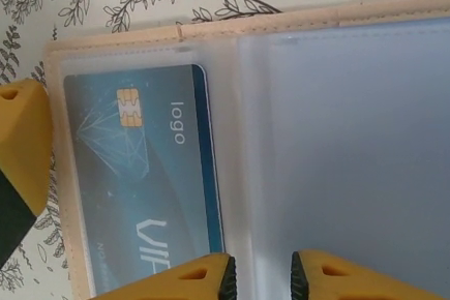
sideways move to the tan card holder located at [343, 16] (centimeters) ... 1.8 right
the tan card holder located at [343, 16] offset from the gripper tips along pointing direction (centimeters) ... 2.4
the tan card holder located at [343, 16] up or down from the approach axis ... up
